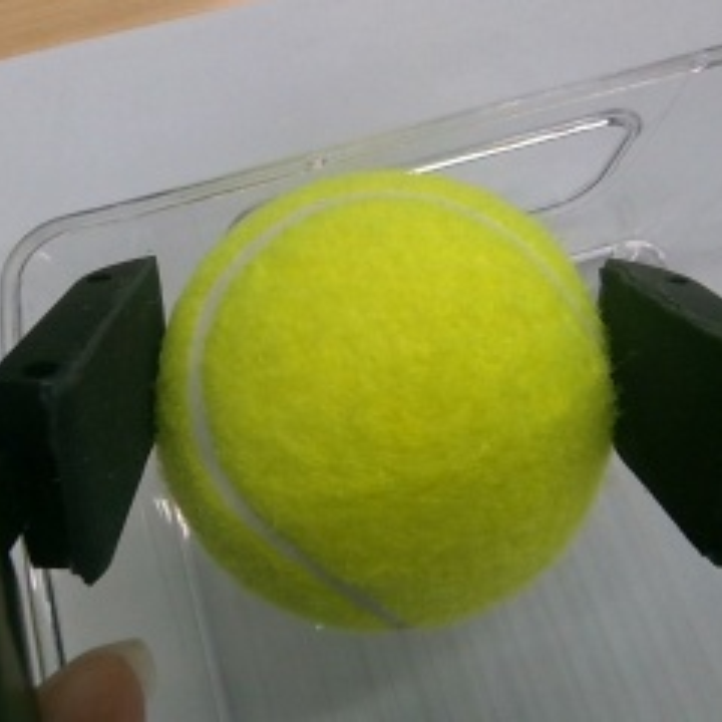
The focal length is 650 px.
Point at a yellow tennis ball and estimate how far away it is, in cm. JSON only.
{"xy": [383, 401], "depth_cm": 8.4}
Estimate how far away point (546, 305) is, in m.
0.091
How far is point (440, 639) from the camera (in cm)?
15.2
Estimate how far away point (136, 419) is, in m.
0.095
